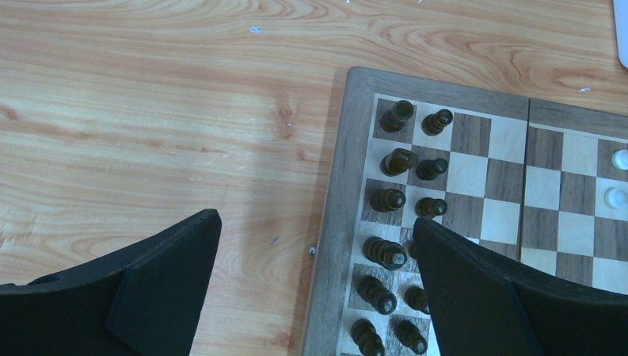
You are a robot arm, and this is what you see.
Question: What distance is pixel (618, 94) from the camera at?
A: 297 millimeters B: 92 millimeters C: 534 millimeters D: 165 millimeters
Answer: A: 297 millimeters

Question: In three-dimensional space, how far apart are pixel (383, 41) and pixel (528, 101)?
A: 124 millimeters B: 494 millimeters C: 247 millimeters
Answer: A: 124 millimeters

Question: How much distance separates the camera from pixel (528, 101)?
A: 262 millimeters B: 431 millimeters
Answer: A: 262 millimeters

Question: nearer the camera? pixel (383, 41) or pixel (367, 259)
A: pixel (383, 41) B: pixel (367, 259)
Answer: B: pixel (367, 259)

